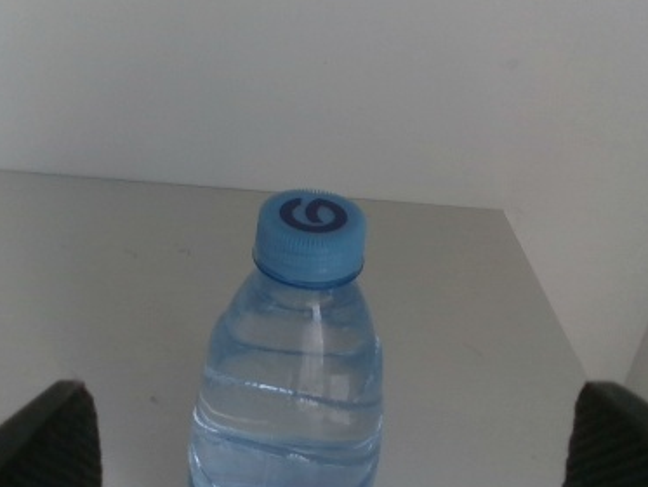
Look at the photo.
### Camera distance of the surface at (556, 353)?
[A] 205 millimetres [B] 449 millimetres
B

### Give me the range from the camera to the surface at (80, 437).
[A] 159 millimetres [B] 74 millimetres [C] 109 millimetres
C

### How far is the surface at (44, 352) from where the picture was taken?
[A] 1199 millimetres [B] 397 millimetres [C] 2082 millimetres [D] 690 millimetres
B

